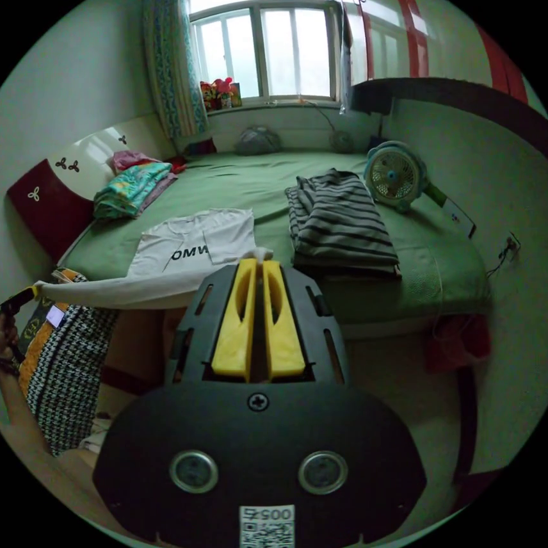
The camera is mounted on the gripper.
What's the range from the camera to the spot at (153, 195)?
Around 916 mm.
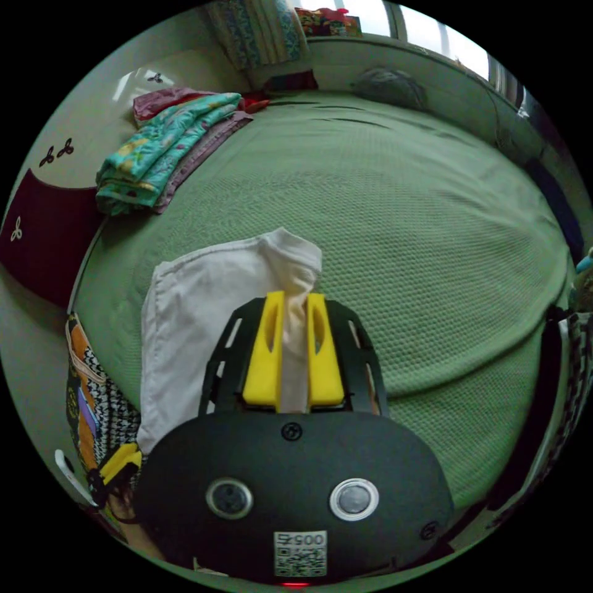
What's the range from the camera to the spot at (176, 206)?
Around 310 mm.
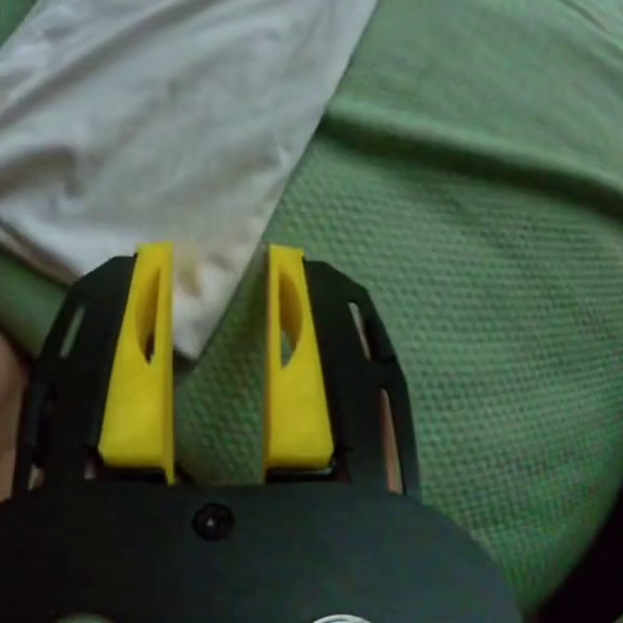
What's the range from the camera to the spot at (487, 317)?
Around 192 mm.
